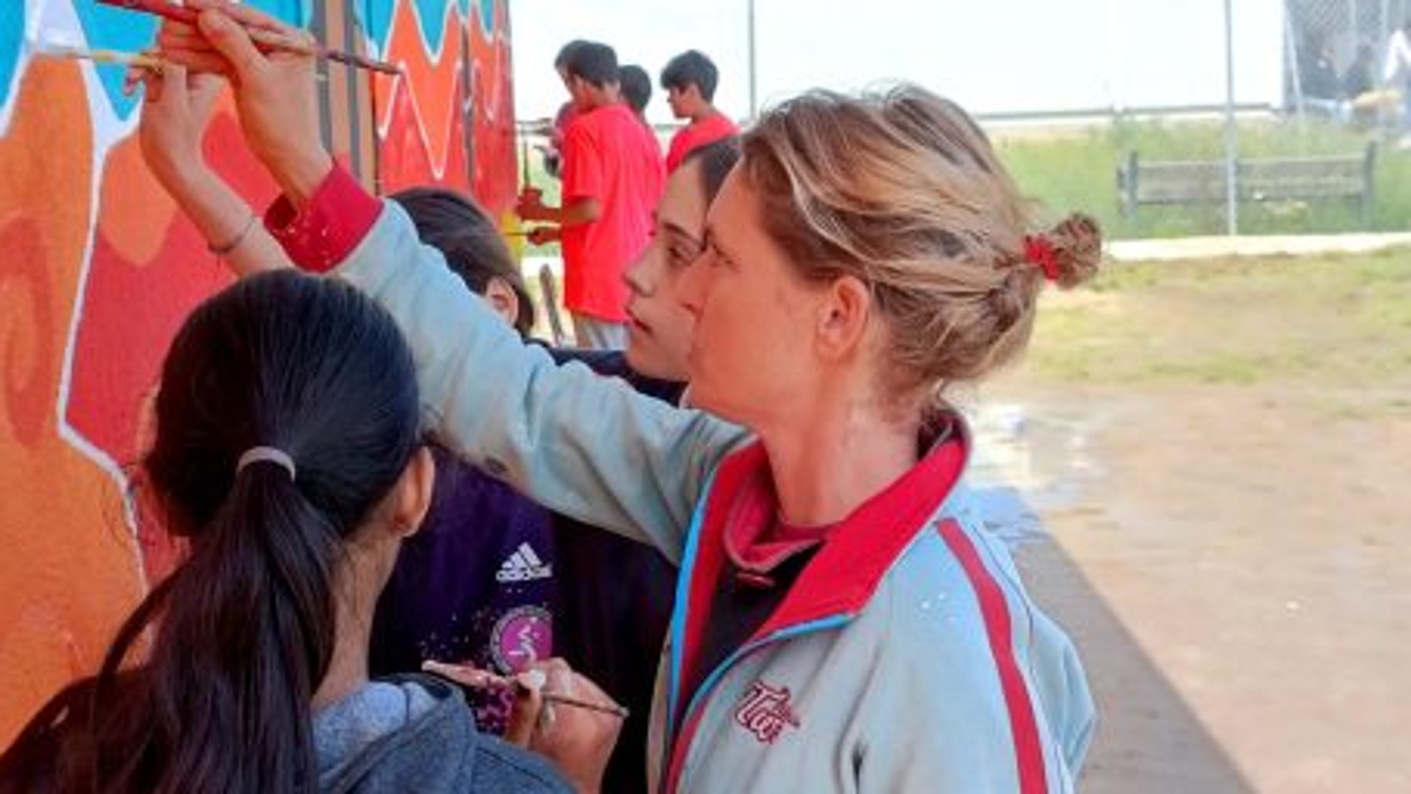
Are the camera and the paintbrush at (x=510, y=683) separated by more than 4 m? No
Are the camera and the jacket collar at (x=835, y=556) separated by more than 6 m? No
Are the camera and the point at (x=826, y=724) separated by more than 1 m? Yes
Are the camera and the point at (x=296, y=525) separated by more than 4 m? No
